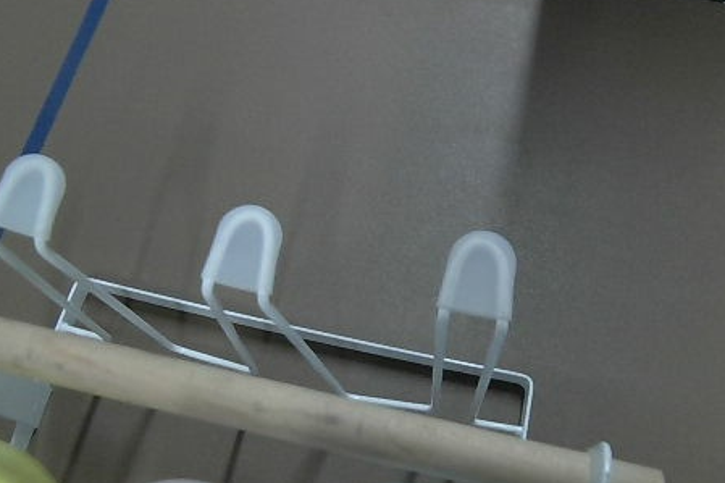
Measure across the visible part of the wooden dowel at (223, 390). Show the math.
Actual size ≈ 1.3 cm
Endpoints: (216, 422), (228, 371)
Size in pixels = √((228 − 216)² + (422 − 371)²) = 52 px
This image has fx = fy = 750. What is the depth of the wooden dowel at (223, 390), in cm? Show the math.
Distance = focal length × actual size ÷ size in pixels = 750 × 1.3 ÷ 52 = 18.8 cm
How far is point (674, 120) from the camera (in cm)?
40.8
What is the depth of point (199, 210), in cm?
39.4
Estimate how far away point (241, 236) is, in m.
0.215
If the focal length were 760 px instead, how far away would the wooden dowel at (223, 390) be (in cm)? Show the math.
Distance = focal length × actual size ÷ size in pixels = 760 × 1.3 ÷ 52 = 19.0 cm
